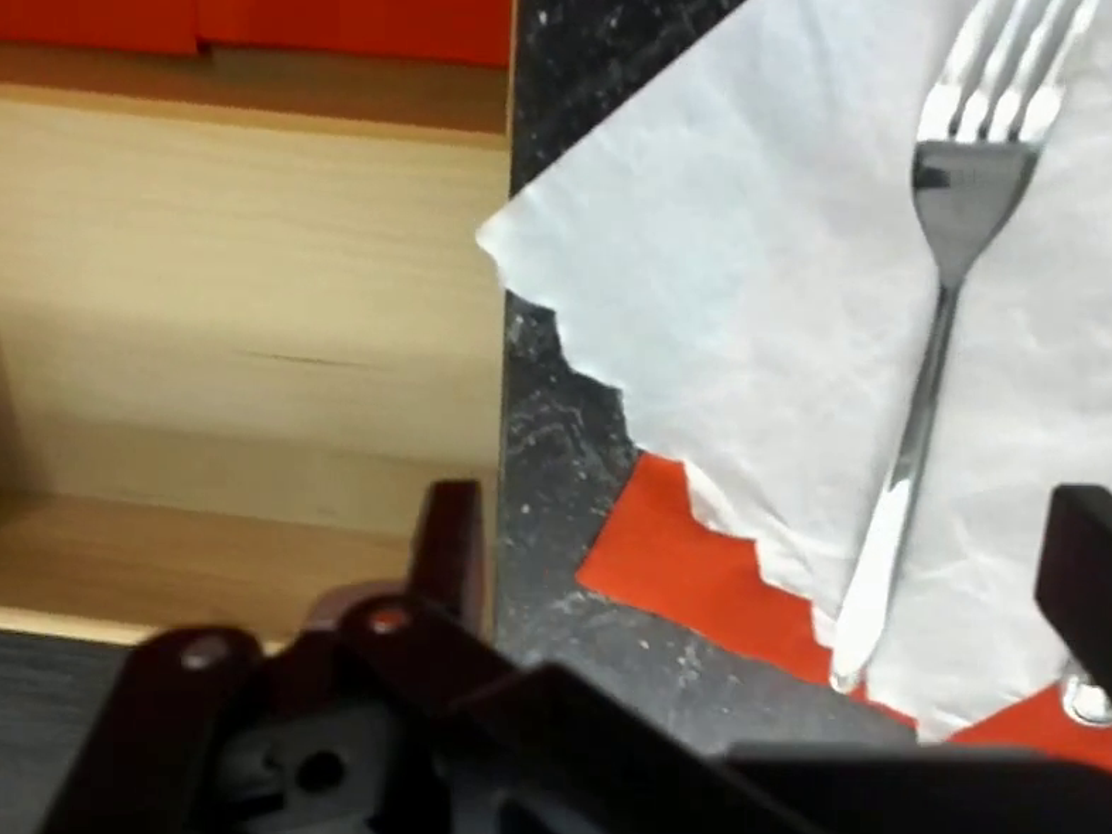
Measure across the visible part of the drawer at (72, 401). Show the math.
Real size ~ 22.7 cm
Opposite edges: (65, 633), (83, 51)
Size in the image = sqrt((83 - 65)**2 + (633 - 51)**2) = 582 px
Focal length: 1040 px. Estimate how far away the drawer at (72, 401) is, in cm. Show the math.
Distance from the camera = focal length * real size / size in the image = 1040 * 22.7 / 582 = 40.6 cm
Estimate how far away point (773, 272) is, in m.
0.24
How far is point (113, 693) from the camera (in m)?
0.10
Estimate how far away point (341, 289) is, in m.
0.43
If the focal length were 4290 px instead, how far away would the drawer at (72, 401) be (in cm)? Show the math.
Distance from the camera = focal length * real size / size in the image = 4290 * 22.7 / 582 = 167.3 cm
